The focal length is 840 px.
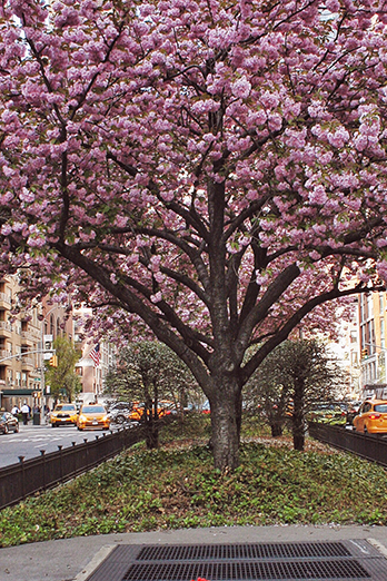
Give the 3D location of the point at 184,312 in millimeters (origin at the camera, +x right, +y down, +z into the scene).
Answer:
(-262, 627, 23869)

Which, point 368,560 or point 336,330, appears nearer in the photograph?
point 368,560

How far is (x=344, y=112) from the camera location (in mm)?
13834

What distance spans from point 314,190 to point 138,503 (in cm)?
517

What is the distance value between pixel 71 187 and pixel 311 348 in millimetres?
11700

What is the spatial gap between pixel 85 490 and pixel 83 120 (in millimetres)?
6072

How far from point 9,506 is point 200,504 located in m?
3.40

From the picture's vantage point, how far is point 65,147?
12279 millimetres

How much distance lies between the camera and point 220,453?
14.0m

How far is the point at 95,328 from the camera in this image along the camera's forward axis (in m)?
21.7

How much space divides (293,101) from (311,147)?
807mm

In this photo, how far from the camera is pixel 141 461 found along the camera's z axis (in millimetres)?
18489

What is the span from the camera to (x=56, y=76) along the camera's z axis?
12.7m

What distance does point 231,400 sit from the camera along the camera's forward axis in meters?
14.4

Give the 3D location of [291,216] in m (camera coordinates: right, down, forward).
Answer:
(1.48, -1.10, 12.77)

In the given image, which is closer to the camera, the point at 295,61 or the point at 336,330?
the point at 295,61

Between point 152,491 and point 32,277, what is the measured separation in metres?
5.57

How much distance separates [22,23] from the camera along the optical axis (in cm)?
1300

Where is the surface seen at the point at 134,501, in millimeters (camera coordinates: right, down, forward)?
(-901, 3181, 12522)

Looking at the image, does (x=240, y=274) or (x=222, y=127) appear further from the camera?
(x=240, y=274)

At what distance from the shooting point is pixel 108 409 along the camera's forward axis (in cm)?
2921

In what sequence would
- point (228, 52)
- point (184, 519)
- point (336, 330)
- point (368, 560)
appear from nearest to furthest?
point (368, 560), point (184, 519), point (228, 52), point (336, 330)

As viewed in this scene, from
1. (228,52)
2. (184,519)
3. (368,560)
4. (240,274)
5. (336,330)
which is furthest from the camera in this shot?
(336,330)
